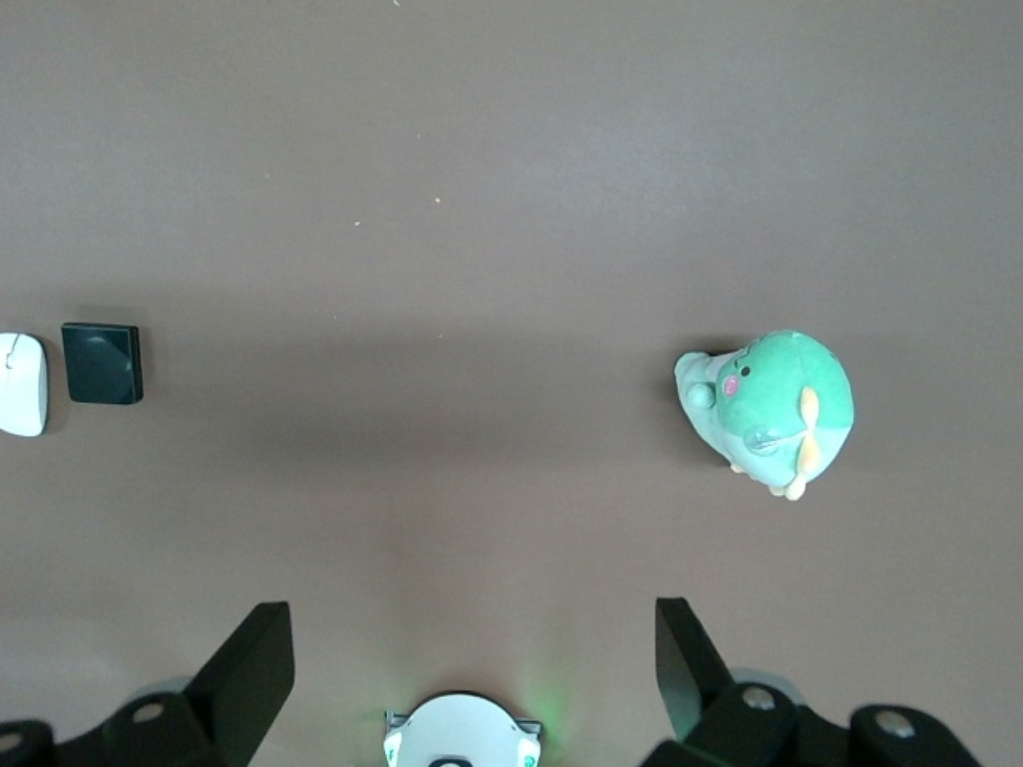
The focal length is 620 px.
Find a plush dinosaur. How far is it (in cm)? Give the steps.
Position in the image: (769, 403)
Edge pixels: (726, 355), (832, 461)
Size in pixels = sqrt((832 - 726)^2 + (461 - 355)^2) = 150 px
Physical size: about 11.4 cm
Distance from the camera = focal length * physical size / size in pixels = 620 * 11.4 / 150 = 47.1 cm
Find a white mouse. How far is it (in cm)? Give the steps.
Position in the image: (23, 360)
Edge pixels: (23, 334), (23, 435)
Size in pixels = 435 - 334 = 101 px
Physical size: about 11.0 cm
Distance from the camera = focal length * physical size / size in pixels = 620 * 11.0 / 101 = 67.5 cm
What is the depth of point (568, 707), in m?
0.737
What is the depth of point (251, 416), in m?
0.666
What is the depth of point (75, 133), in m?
0.604
